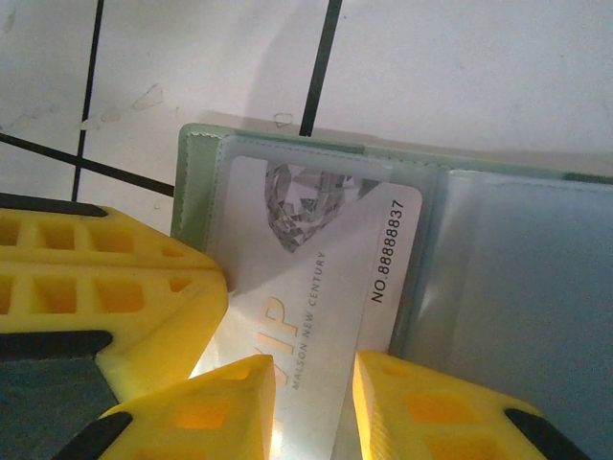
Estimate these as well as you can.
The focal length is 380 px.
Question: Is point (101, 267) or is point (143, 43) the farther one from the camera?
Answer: point (143, 43)

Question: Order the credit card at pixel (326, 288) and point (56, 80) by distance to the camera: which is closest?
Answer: the credit card at pixel (326, 288)

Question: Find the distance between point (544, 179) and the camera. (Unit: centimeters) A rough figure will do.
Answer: approximately 8 centimeters

